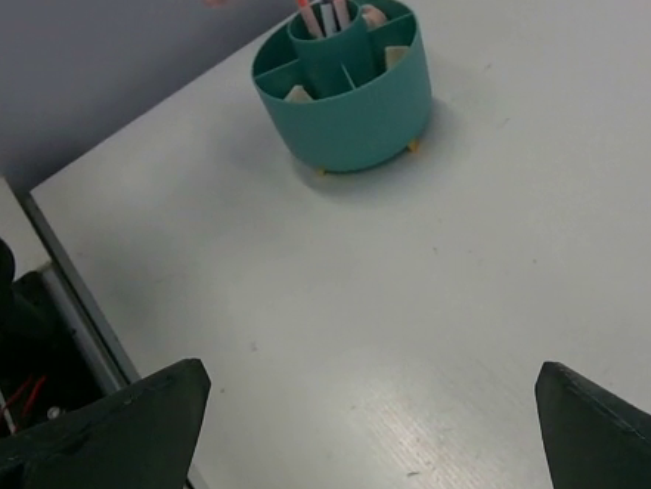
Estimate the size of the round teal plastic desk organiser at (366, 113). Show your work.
Actual span ~ 13.5 cm
Edge pixels: (269, 111), (426, 62)
Span in pixels = sqrt((426 - 269)**2 + (111 - 62)**2) = 164 px
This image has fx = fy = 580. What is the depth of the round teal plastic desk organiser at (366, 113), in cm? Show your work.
Distance from the camera = focal length * actual span / span in pixels = 580 * 13.5 / 164 = 47.7 cm
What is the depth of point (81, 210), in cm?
60.4
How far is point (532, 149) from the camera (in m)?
0.493
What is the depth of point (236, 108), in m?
0.639
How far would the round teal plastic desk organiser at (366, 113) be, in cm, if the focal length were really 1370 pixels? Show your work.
Distance from the camera = focal length * actual span / span in pixels = 1370 * 13.5 / 164 = 112.8 cm
